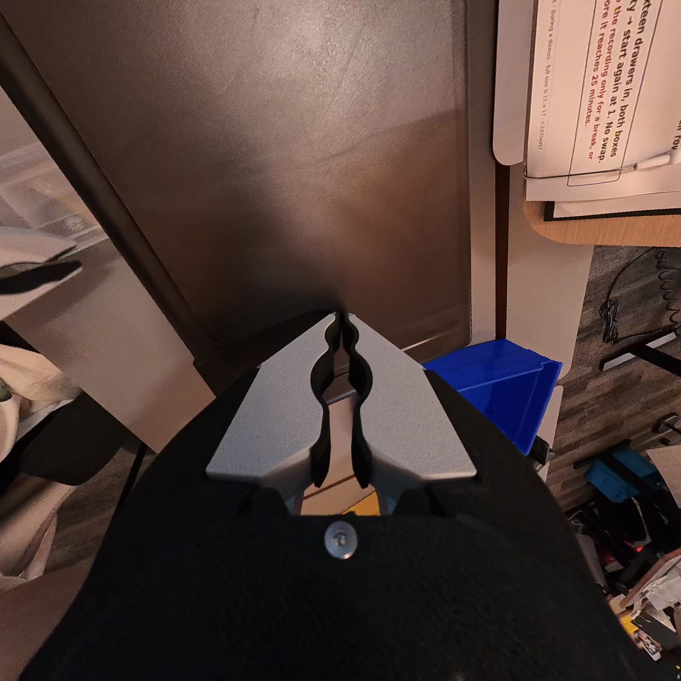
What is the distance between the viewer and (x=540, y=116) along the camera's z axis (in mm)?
230

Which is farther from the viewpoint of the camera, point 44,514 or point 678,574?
point 678,574

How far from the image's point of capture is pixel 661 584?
2.211 m

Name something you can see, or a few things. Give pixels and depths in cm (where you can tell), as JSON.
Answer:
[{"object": "cabinet", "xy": [276, 165], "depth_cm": 11.5}, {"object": "blue bin", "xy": [508, 387]}]

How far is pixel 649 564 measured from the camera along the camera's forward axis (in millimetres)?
2179

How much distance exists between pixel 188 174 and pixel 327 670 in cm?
13.9

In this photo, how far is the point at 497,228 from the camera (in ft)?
1.307

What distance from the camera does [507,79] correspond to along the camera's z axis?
1.010 feet

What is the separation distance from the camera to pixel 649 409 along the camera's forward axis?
7.993ft

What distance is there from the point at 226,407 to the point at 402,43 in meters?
0.144

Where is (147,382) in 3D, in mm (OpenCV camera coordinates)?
(-251, 55, 372)

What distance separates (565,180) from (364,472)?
1.028 feet

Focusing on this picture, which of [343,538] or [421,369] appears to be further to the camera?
[421,369]

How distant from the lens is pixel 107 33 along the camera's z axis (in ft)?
0.283

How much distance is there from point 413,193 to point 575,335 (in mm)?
601

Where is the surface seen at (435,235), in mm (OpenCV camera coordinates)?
(50, -55, 149)

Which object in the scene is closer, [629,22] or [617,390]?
[629,22]

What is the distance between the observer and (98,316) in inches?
12.55
